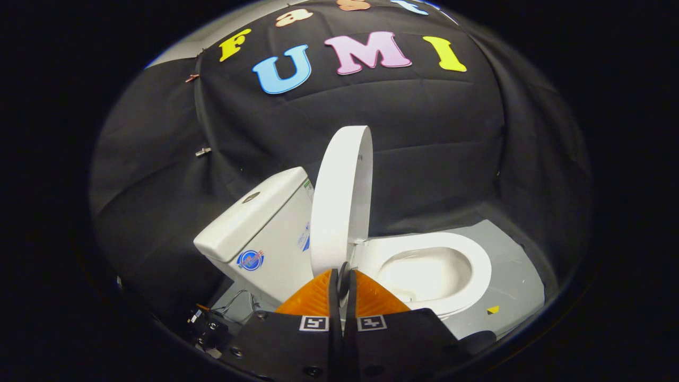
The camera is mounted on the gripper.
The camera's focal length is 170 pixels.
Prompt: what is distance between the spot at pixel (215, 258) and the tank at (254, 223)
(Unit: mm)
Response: about 106 millimetres

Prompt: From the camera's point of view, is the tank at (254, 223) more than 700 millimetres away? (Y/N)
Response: N

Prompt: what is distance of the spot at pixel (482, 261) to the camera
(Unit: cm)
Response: about 30.1 centimetres

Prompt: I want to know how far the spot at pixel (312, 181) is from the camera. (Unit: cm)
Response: about 96.6 centimetres

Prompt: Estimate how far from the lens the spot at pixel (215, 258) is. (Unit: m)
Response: about 0.210 metres

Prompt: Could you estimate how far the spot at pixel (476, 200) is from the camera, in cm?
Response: about 86.9 centimetres

